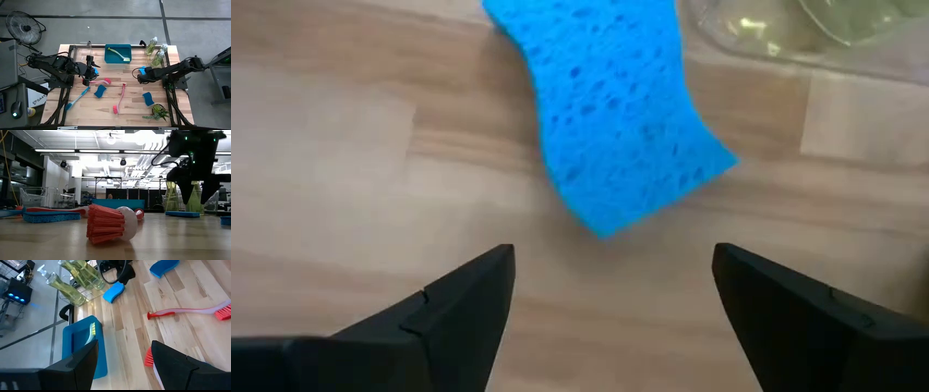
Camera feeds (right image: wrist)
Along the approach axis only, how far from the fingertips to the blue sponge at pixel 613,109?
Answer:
The blue sponge at pixel 613,109 is 50 mm ahead.
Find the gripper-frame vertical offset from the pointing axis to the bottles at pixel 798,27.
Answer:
Around 72 mm up, I think.
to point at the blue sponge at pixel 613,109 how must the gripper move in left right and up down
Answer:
Slide 0 mm to the left and 38 mm up.
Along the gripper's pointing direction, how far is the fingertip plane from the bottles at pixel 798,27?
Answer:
Close to 78 mm.
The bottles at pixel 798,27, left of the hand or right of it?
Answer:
For the bottles at pixel 798,27, it's right.
